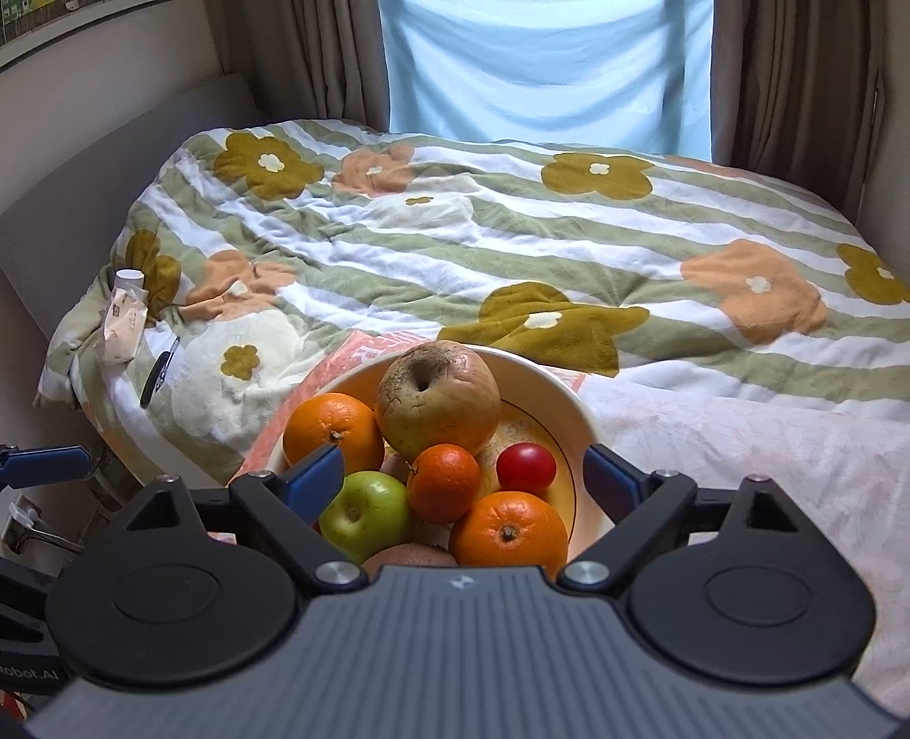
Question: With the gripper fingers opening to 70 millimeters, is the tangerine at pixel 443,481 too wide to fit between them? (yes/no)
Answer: No.

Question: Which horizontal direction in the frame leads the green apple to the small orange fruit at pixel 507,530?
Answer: Right.

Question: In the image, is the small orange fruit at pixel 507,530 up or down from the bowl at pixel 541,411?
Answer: Down.

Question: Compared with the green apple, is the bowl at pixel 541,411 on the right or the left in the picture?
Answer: Right.

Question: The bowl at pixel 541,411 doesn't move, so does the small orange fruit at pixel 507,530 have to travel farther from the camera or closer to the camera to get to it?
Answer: Farther.

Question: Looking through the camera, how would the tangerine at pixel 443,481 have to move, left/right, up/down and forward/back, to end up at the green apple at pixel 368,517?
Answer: Left: 36 millimeters / down: 19 millimeters / back: 2 millimeters.

